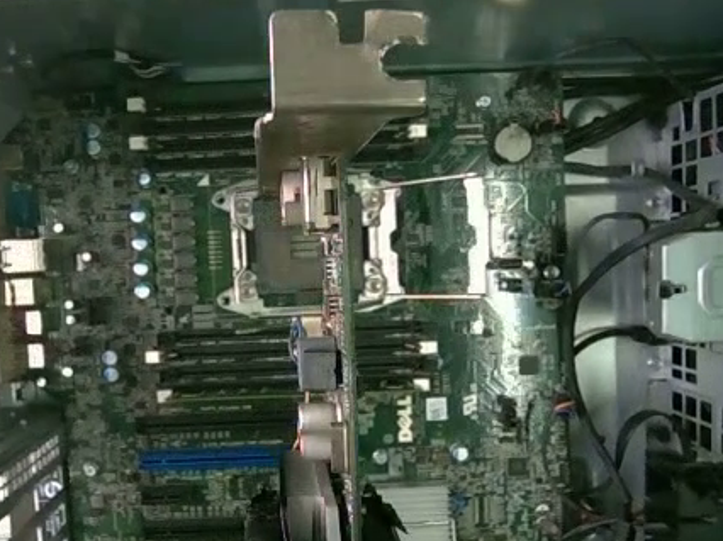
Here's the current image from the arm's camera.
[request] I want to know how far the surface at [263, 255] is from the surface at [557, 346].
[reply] 17.2 centimetres
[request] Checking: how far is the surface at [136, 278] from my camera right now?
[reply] 36.0 centimetres
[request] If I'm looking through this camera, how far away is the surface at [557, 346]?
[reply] 38.5 centimetres
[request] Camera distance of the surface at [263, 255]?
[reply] 36.6 centimetres
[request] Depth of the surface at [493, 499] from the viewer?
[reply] 38.2 centimetres
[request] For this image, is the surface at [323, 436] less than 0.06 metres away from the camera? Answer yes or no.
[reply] no
